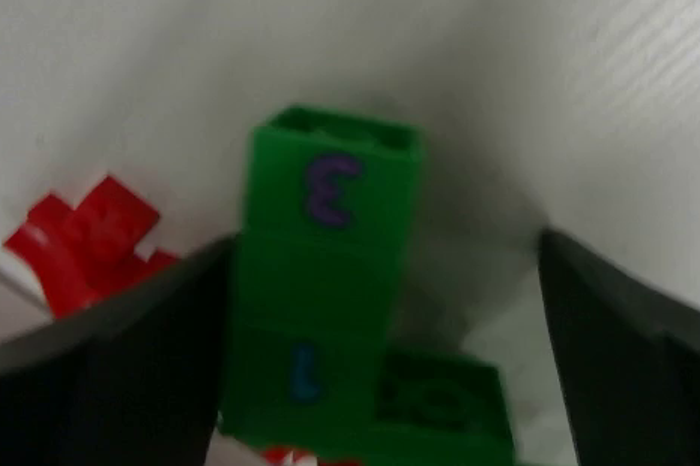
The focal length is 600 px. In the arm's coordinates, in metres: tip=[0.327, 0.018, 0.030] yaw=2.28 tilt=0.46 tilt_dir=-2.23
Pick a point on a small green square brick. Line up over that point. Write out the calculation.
Small green square brick: at (335, 176)
Spot straight below the gripper: (392, 243)
Error right in the picture ≈ -0.004 m
Error up in the picture ≈ 0.035 m
Picture right, in the arm's axes = (cos(yaw), sin(yaw)) = (cos(2.28), sin(2.28)) = (-0.651, 0.759)
Picture up, in the arm's axes = (-sin(yaw), cos(yaw)) = (-0.759, -0.651)
Move = error right × picture right + error up × picture up = -0.004 × (-0.651, 0.759) + 0.035 × (-0.759, -0.651) = (-0.024, -0.026) m
Target = tip + move = (0.327, 0.018) + (-0.024, -0.026) = (0.303, -0.008) m
Length of the move = √((-0.024)² + (-0.026)²) = 0.035 m
Lined up to begin with (within 0.02 m)? 0.035 ≥ 0.02, so no
